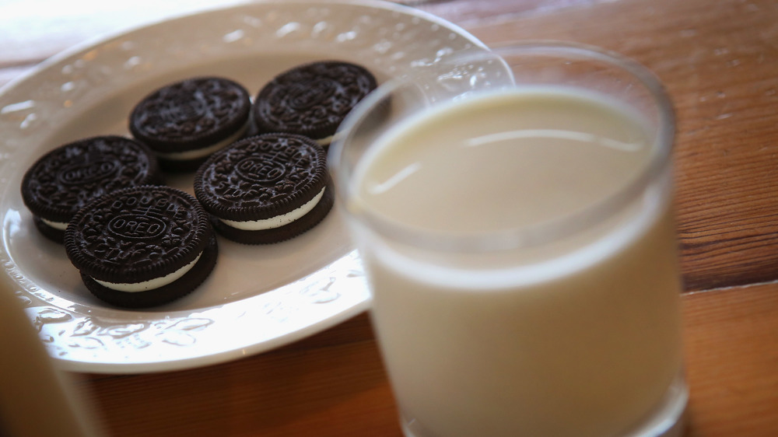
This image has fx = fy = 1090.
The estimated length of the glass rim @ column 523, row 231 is 7.3 cm.
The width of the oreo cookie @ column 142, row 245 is 4.8 cm.
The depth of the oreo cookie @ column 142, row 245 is 34.5 cm.
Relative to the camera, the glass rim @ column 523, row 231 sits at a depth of 22.2 cm.
